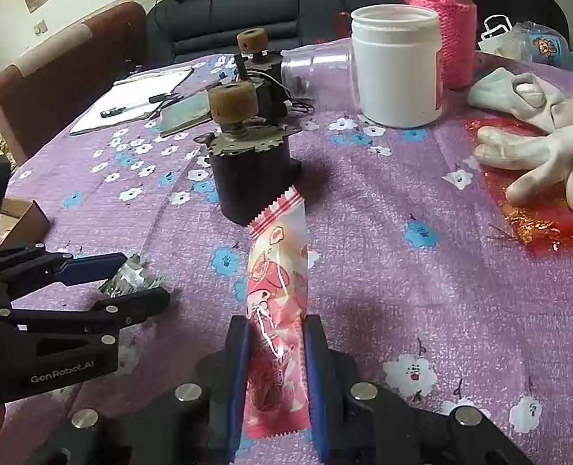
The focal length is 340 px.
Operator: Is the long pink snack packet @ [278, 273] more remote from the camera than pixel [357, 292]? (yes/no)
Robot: no
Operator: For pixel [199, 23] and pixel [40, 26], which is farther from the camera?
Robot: pixel [40, 26]
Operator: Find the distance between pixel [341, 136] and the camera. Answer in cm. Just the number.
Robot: 30.2
